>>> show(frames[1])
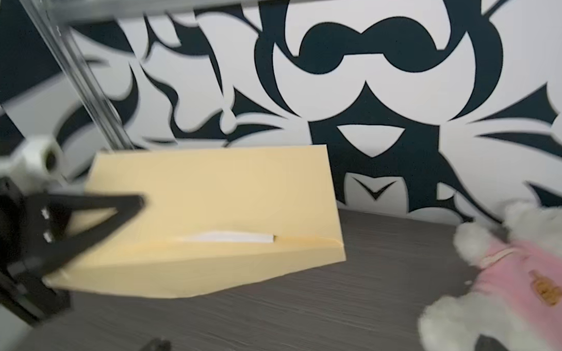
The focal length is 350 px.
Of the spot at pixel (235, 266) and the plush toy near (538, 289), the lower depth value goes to the spot at pixel (235, 266).
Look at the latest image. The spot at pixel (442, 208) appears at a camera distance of 60.6 cm.
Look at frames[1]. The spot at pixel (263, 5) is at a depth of 53.4 cm.
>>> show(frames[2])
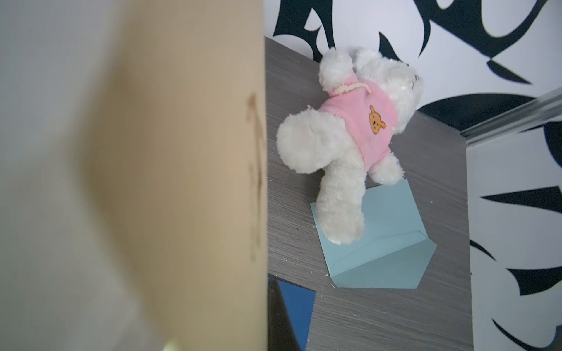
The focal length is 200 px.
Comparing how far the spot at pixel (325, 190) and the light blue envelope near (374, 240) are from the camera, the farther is the light blue envelope near (374, 240).
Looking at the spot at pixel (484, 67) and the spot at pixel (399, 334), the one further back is the spot at pixel (484, 67).
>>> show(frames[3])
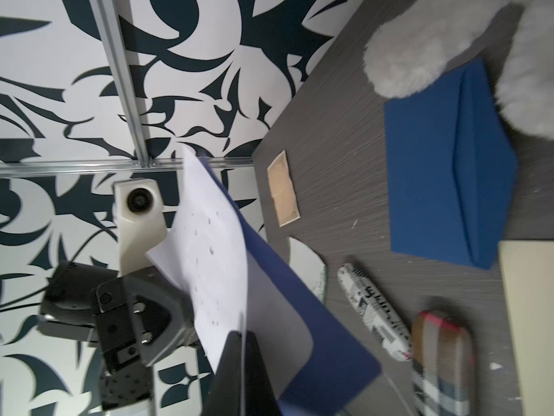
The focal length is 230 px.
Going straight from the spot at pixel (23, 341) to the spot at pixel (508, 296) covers 101.8 cm.
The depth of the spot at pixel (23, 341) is 55.1 cm.
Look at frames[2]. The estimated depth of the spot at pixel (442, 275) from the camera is 36.1 cm.
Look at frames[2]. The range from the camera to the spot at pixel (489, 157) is 47.1 cm.
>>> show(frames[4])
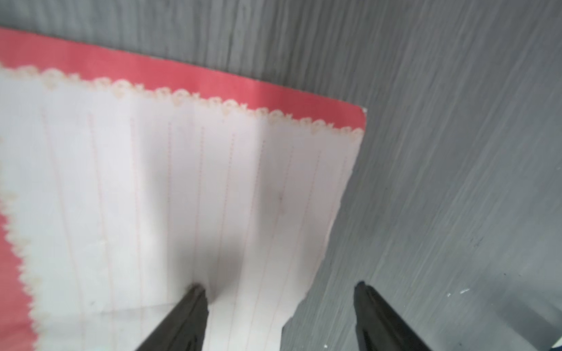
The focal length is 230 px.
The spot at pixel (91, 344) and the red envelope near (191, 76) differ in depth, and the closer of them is the red envelope near (191, 76).
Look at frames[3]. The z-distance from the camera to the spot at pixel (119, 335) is 17.2 cm.
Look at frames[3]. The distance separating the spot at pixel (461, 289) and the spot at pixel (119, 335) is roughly 38.6 cm.
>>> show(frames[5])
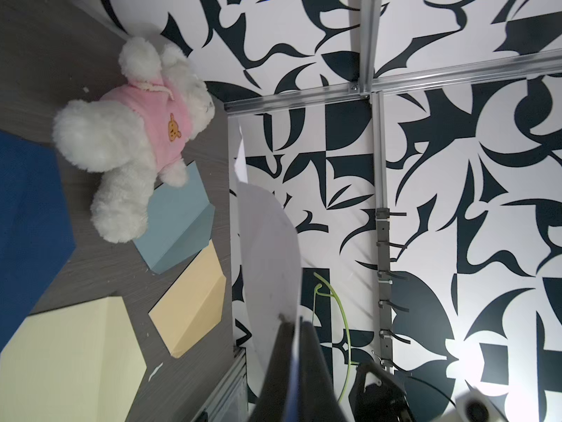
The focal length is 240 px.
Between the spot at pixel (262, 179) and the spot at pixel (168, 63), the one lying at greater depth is the spot at pixel (262, 179).
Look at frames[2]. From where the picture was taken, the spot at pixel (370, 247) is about 33.5 cm away.
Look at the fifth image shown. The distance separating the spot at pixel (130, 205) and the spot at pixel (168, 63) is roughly 23.6 cm.
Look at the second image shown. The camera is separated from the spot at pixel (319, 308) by 29.1 cm.
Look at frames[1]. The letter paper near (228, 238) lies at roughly 26.6 cm from the camera.
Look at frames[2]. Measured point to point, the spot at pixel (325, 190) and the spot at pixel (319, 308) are 16.7 cm apart.
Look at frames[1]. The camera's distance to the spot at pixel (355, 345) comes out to 48.4 cm.
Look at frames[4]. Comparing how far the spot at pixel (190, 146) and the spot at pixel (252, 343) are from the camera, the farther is the spot at pixel (252, 343).
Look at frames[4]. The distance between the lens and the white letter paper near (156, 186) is 6.7 cm.
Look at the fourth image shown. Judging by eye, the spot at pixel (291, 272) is 10.2 cm from the camera.
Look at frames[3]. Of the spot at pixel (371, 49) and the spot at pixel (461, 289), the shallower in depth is the spot at pixel (371, 49).
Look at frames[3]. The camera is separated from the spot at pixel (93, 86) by 45.2 cm.
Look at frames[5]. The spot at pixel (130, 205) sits 32.4 cm from the camera.
